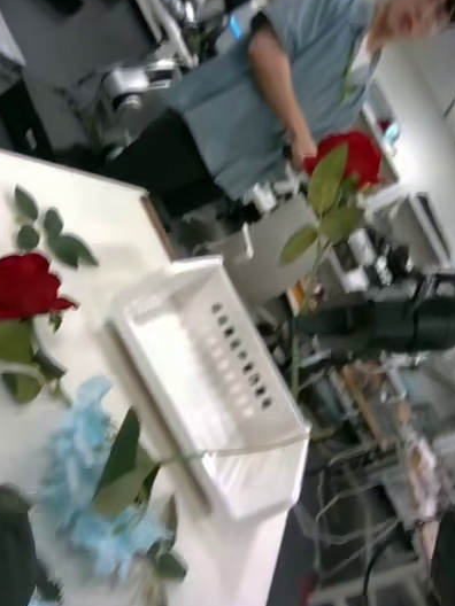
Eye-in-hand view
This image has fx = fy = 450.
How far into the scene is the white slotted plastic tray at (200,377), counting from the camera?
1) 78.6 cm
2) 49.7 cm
1
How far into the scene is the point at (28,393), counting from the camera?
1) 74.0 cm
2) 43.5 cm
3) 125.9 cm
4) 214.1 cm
2
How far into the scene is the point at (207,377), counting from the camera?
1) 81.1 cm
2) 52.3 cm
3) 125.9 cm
1
